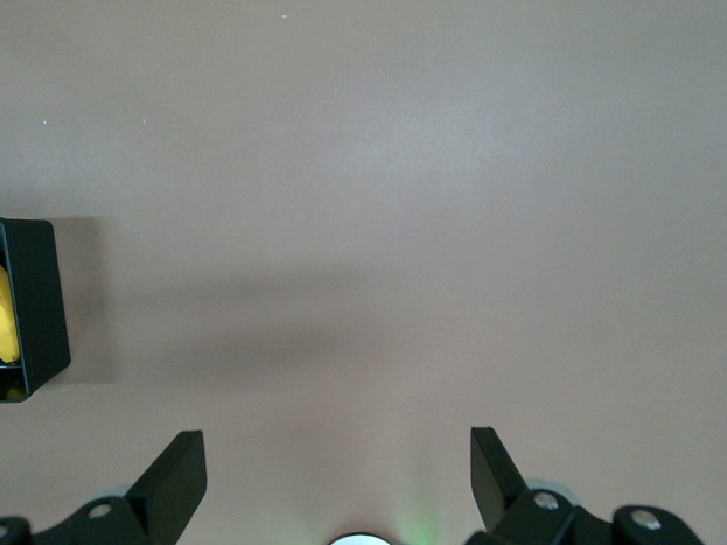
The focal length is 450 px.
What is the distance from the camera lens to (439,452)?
27.85 inches

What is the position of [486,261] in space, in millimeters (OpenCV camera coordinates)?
(179, -15, 657)

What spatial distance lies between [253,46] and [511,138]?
377 millimetres

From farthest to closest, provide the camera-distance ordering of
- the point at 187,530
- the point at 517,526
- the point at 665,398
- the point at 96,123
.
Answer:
the point at 187,530 → the point at 665,398 → the point at 96,123 → the point at 517,526

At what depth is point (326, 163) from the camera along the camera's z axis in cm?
63.7

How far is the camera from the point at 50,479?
28.52 inches

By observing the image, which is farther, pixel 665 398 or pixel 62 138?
pixel 665 398

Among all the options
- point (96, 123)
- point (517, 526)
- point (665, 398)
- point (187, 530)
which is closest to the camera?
point (517, 526)

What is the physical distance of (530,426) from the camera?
698mm

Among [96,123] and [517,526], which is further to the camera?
[96,123]

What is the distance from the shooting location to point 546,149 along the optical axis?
0.630 metres

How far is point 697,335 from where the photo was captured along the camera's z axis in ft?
2.198

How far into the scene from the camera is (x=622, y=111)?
61.9 centimetres

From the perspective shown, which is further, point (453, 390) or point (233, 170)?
point (453, 390)

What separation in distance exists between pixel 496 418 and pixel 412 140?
1.438 feet

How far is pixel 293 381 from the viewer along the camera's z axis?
69.2cm

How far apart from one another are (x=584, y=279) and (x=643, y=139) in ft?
0.695

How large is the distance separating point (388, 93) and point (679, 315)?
541 millimetres

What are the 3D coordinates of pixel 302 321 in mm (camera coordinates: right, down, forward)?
(-90, 73, 676)

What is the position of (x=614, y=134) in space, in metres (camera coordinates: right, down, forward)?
(0.352, -0.193, 0.625)

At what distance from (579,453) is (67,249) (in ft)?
2.758

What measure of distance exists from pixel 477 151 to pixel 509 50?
0.139 meters

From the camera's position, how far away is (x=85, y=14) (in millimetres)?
609
